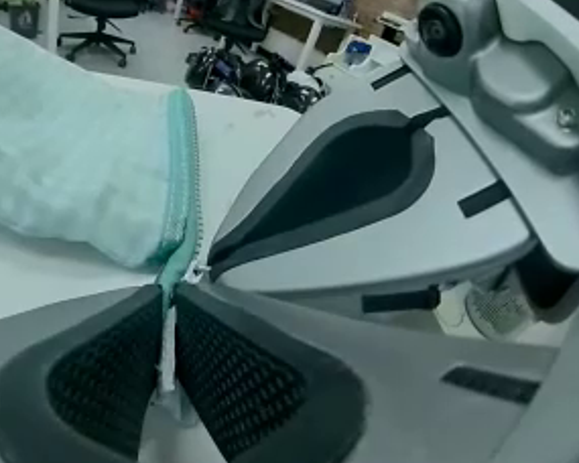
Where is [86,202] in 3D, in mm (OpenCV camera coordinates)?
(-75, -8, 99)

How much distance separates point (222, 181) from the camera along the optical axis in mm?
181

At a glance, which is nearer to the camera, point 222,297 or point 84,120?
point 222,297

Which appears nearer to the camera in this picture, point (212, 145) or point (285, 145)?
point (285, 145)

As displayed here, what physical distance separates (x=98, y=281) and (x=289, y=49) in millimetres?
3147

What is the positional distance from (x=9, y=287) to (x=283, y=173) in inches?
4.55

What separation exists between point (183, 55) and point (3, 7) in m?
1.846

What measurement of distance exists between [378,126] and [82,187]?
0.381ft

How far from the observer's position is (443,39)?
89 mm

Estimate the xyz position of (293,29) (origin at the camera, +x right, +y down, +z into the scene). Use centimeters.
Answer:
(16.8, -191.5, 265.7)

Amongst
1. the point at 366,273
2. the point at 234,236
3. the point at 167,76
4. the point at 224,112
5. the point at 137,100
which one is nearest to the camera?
the point at 366,273

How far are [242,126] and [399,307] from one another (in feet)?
0.604

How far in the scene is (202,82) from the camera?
1.587m

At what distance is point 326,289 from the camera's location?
0.321ft

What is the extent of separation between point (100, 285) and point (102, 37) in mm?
2495

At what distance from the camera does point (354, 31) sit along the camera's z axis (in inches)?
94.37

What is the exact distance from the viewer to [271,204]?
0.120 meters

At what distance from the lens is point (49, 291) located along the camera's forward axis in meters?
0.094

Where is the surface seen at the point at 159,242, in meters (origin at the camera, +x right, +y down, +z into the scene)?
(-0.050, 0.006, 0.116)

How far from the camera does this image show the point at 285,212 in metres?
0.122

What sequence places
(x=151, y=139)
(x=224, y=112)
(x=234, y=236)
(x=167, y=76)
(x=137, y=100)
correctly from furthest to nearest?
1. (x=167, y=76)
2. (x=224, y=112)
3. (x=137, y=100)
4. (x=151, y=139)
5. (x=234, y=236)

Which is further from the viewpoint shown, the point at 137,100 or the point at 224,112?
the point at 224,112

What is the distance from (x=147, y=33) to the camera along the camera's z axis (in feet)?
7.887
